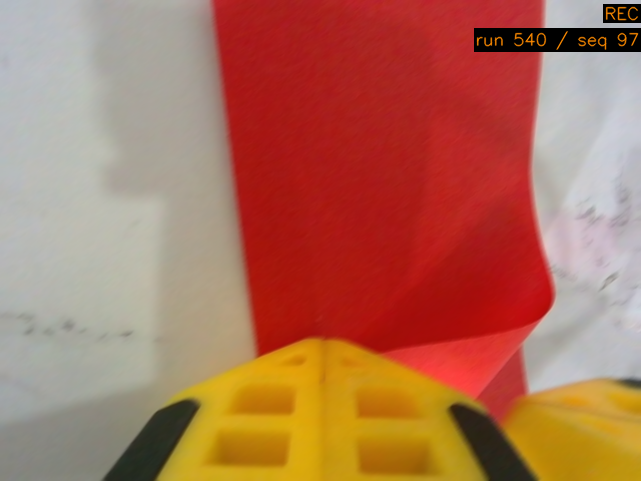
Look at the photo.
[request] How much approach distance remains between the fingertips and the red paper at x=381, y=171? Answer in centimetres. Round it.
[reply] 2 cm.
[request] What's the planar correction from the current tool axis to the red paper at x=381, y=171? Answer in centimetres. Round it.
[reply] Right: 1 cm, up: 4 cm.
